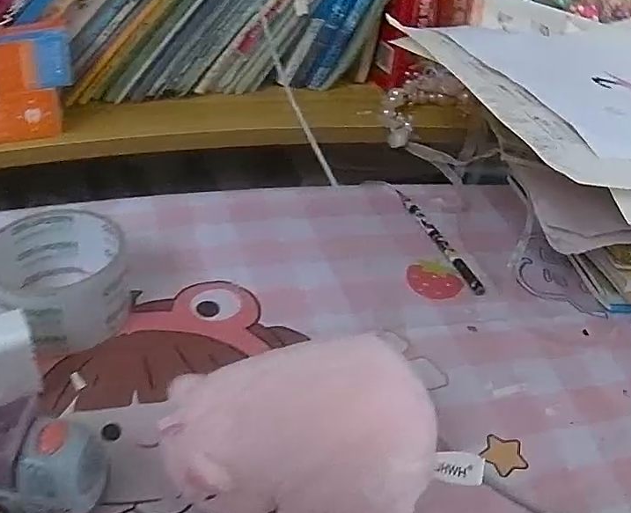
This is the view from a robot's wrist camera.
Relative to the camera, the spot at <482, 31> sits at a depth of 0.448 metres.
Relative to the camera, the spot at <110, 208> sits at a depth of 0.447 metres.
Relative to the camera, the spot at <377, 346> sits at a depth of 0.253 metres.
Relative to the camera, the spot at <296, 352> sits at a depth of 0.246 metres.
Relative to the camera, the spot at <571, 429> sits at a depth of 0.323 metres.
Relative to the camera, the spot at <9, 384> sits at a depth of 0.283 metres.
